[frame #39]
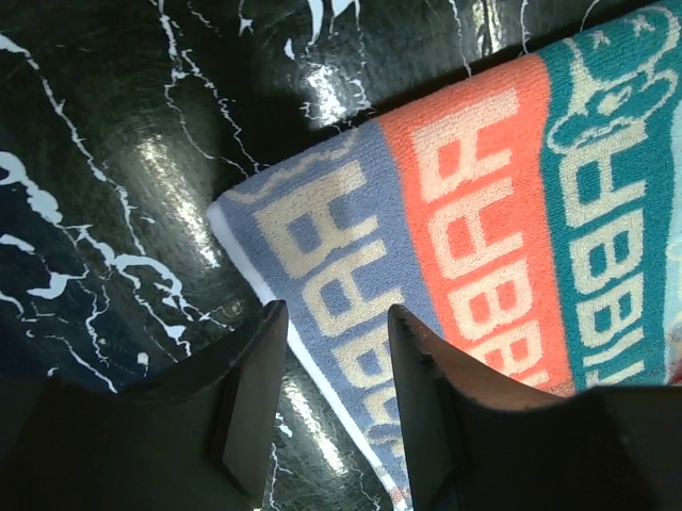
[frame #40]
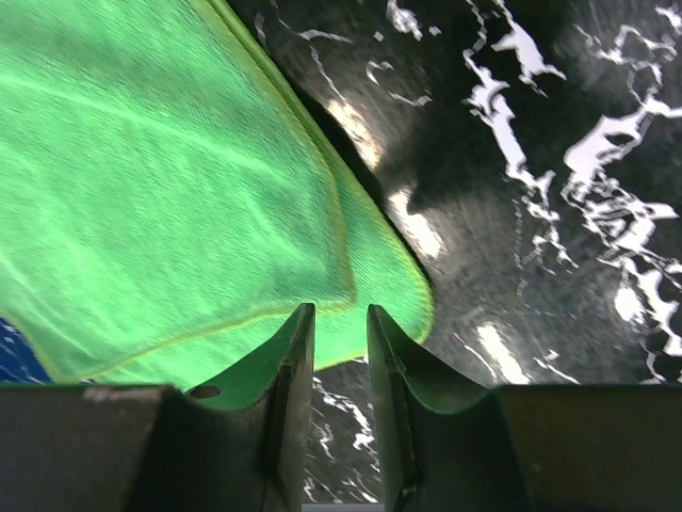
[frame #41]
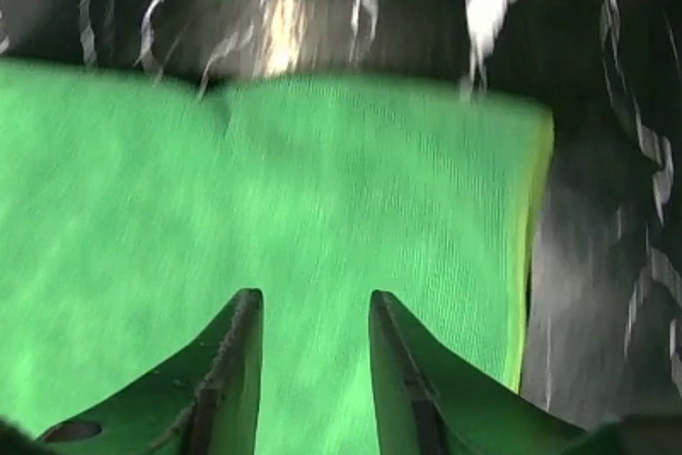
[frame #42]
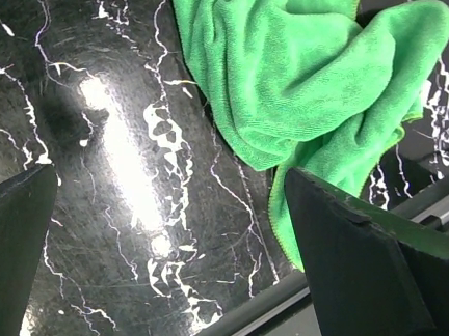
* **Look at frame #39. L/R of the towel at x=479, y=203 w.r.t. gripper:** Right
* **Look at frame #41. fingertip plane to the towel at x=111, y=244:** 3.0 inches
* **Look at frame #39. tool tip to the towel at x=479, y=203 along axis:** 2.0 inches
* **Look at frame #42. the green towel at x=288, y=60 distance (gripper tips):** 7.7 inches
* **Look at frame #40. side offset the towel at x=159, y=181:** Left by 3.3 inches
